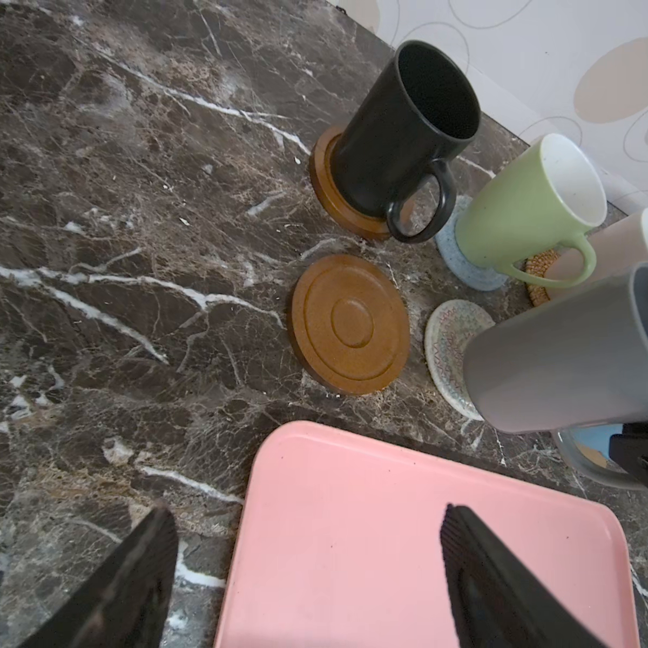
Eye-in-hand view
**open gripper how much for the black mug? Measure in centimetres. Tell me briefly.**
It measures about 9.7 cm.

**The whitish coaster or the tray: which one is farther away from the camera? Tell me briefly.**
The whitish coaster lies farther out.

**distance from the black mug seen at x=401, y=128 to the whitish coaster seen at x=448, y=342? Measure in centimetres. Tell me briefly.**
My estimate is 17.6 cm.

